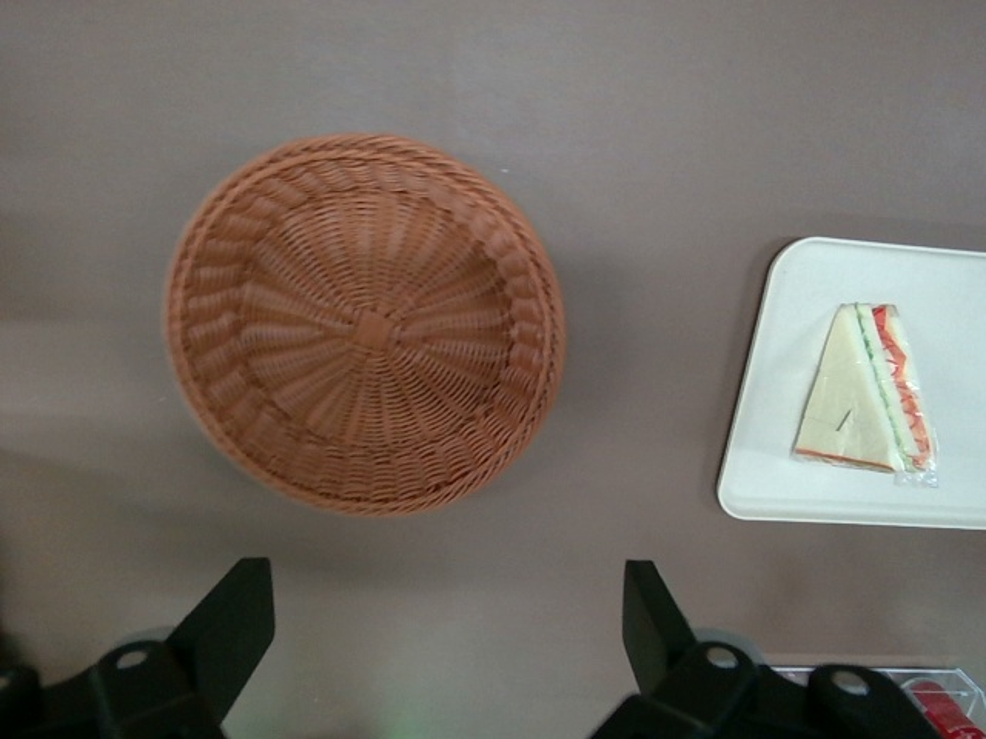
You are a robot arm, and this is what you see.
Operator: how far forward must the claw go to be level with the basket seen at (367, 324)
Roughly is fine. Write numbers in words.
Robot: Three hundred thirty-three millimetres
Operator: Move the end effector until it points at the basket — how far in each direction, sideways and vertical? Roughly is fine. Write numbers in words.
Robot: Left by ninety-one millimetres, then up by forty-one millimetres
